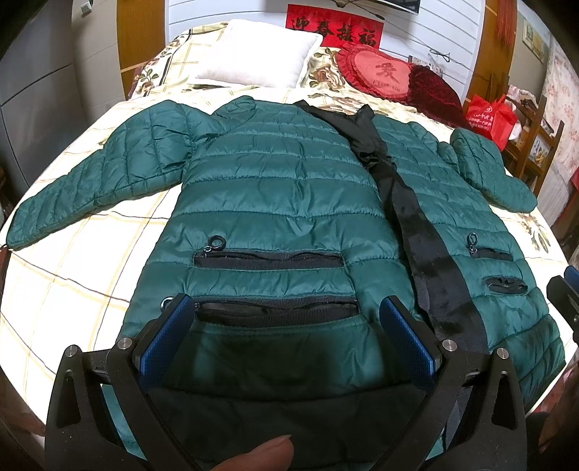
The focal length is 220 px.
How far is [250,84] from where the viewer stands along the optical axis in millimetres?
598

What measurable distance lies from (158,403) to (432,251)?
23.0 cm

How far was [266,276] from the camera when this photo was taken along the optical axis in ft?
0.48

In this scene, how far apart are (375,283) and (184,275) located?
13.0 centimetres

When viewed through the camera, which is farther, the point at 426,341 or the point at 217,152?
the point at 217,152

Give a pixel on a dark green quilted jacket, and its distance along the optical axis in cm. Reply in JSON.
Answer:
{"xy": [275, 195], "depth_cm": 19.4}

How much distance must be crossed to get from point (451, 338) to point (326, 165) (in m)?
0.21

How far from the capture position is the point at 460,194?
0.818 ft

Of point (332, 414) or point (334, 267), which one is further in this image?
point (334, 267)

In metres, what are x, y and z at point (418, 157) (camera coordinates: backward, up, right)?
(-0.306, 0.134, 0.218)

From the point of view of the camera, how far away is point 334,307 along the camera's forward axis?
131mm

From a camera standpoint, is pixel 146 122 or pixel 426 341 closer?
pixel 426 341

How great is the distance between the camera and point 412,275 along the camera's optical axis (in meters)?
0.14

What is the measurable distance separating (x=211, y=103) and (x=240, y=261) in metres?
0.47

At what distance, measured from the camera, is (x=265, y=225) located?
175 millimetres

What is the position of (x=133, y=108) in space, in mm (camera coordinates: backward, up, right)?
(-411, 344, -407)

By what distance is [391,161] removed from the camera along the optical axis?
269 mm

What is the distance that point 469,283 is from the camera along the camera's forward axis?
14.3cm

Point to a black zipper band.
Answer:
[409,217]
